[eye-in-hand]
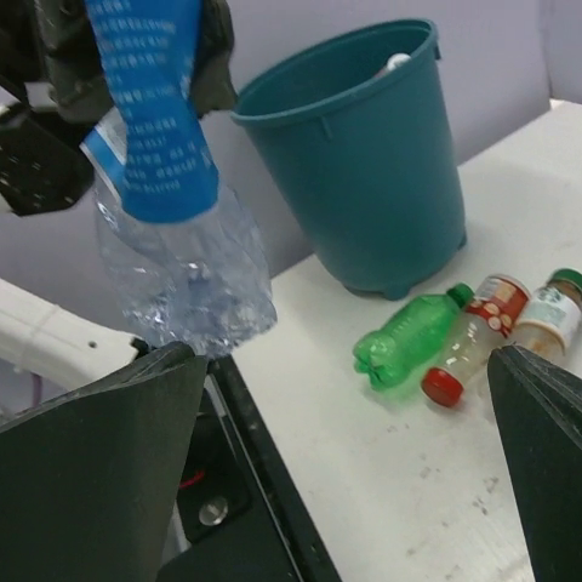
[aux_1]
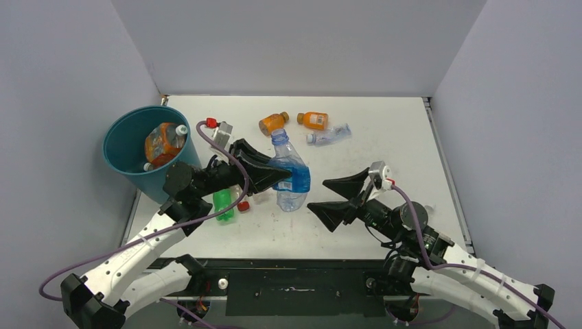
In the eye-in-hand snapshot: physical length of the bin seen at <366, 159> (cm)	32
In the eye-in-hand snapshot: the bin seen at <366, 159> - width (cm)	20
